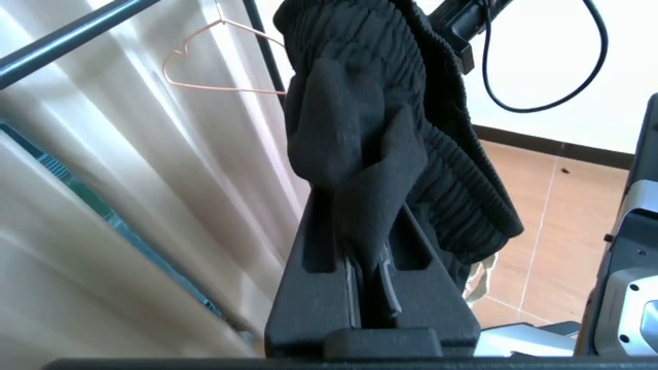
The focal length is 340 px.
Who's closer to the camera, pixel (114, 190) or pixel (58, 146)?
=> Pixel (58, 146)
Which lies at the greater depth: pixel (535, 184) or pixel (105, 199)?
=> Pixel (535, 184)
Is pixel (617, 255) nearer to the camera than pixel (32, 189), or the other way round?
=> Pixel (617, 255)
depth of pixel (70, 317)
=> About 720 mm
